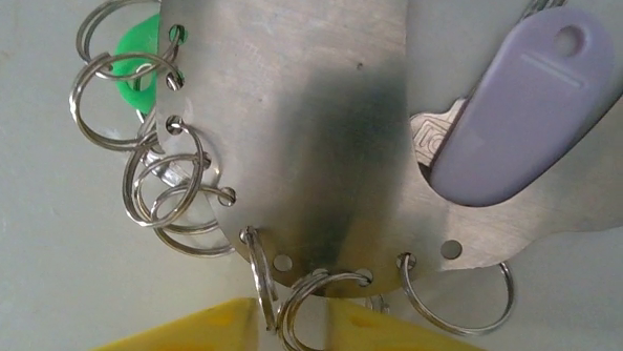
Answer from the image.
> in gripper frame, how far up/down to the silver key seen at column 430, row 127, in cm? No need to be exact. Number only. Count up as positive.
4
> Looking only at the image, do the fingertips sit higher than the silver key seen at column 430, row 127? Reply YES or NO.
NO
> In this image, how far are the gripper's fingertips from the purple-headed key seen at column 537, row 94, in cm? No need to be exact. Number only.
7
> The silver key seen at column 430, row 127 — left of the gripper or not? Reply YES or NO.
NO
